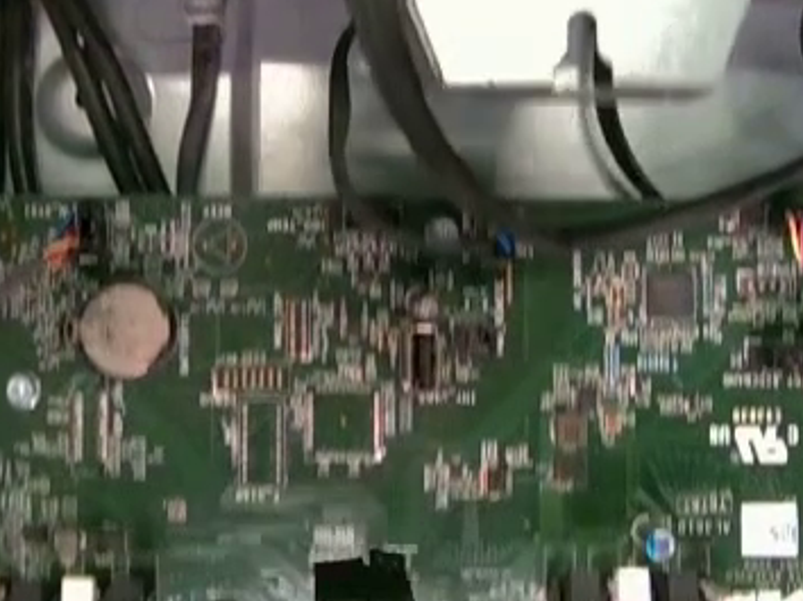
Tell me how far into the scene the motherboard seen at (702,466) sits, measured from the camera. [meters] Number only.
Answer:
0.202
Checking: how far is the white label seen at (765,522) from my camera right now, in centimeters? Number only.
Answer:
20.2
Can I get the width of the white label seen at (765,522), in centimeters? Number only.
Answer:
1.3
